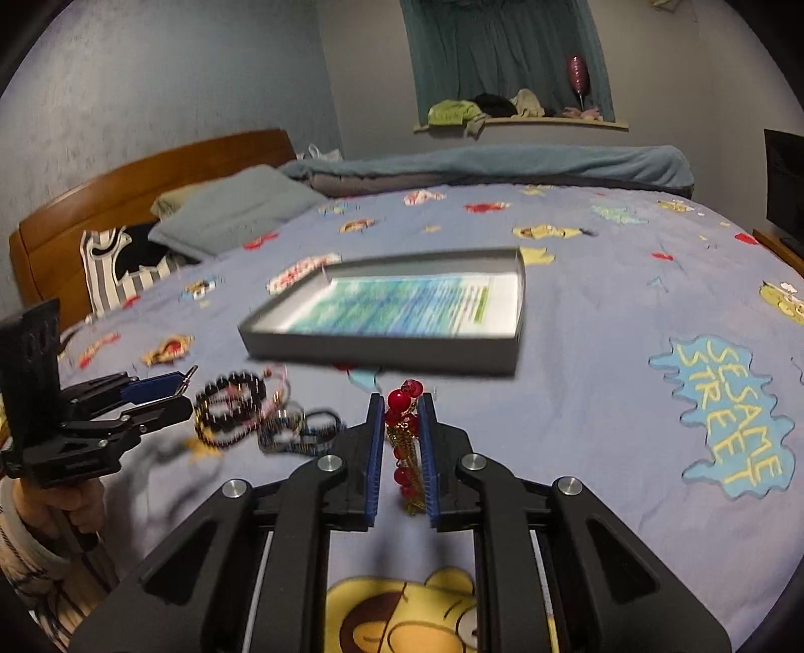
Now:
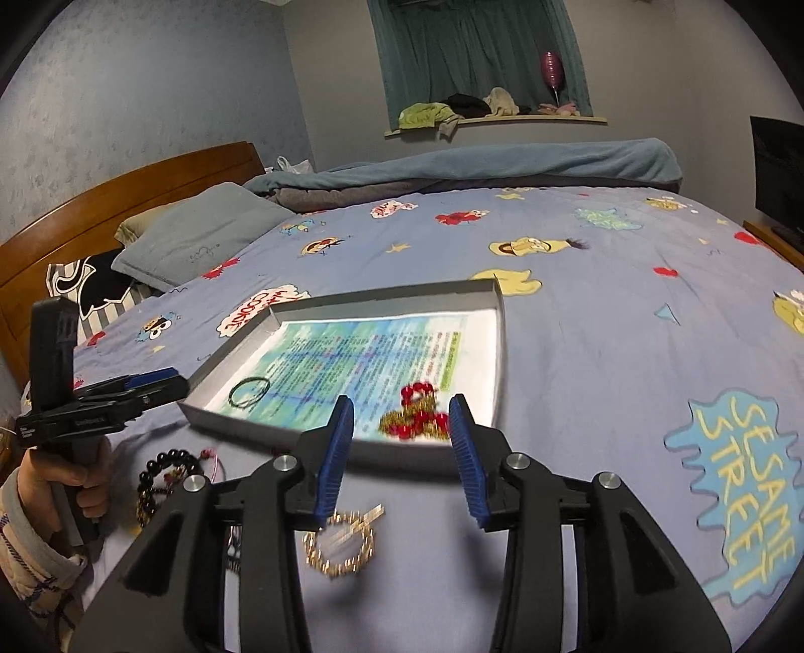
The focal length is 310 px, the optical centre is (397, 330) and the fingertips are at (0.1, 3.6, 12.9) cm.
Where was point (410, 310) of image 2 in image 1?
[447, 271]
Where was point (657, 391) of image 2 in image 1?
[643, 330]
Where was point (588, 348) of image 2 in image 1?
[590, 301]
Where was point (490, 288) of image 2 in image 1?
[514, 256]
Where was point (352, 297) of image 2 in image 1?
[396, 259]
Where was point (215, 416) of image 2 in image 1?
[279, 336]
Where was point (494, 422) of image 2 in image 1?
[516, 342]
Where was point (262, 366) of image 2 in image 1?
[317, 310]
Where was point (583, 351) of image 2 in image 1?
[586, 302]
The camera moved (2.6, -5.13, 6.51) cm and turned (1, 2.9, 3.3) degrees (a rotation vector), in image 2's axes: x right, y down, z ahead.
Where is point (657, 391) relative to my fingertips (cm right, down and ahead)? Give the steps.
Match in image 1: (643, 330)
Lens distortion: too large to triangulate
Estimated depth ~ 15.8 cm
Right of the camera ~ 18.3 cm
Down from the camera ~ 4.3 cm
Offset = (right, down, depth) - fingertips = (18.3, 4.3, 15.8) - (0.1, 3.6, 12.9) = (18.2, 0.7, 2.9) cm
Between the fingers? no
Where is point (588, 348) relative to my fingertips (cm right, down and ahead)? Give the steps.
Match in image 1: (590, 301)
Lens distortion: too large to triangulate
Estimated depth ~ 21.7 cm
Right of the camera ~ 15.4 cm
Down from the camera ~ 1.5 cm
Offset = (right, down, depth) - fingertips = (15.4, 1.5, 21.7) - (0.1, 3.6, 12.9) = (15.3, -2.1, 8.8) cm
Between the fingers? no
